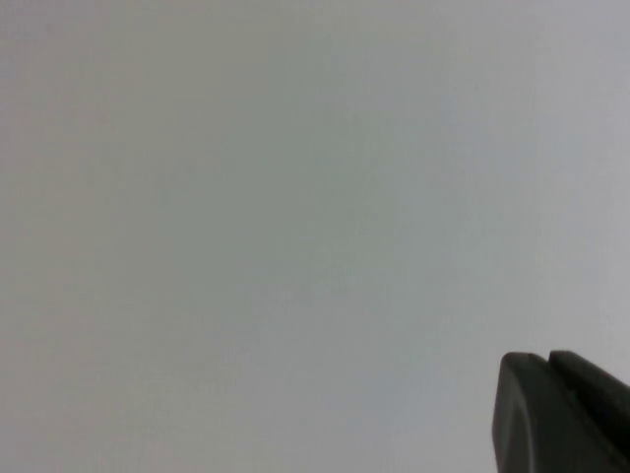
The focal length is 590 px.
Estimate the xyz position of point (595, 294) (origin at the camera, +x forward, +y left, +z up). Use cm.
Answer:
(47.6, -22.5, -4.0)

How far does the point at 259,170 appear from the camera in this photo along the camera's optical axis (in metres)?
0.466

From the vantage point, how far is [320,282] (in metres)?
0.477

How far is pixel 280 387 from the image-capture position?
1.601ft

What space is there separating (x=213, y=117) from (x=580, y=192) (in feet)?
0.956

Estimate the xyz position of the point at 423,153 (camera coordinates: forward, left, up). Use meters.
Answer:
(0.463, -0.087, 0.071)

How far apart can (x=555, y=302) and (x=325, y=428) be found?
0.695 feet

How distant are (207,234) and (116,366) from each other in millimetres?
132

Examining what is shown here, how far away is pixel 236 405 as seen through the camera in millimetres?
490

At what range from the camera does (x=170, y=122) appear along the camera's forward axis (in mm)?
463

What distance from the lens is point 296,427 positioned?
0.492 metres

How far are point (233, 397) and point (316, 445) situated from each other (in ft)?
0.260

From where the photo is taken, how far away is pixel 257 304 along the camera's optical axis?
1.573ft

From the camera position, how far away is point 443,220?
0.469 m

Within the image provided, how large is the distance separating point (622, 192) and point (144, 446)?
433 mm

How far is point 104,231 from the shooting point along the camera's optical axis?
1.552 ft

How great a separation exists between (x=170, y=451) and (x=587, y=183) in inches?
15.62

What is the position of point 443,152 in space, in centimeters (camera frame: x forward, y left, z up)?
(46.2, -10.3, 7.2)
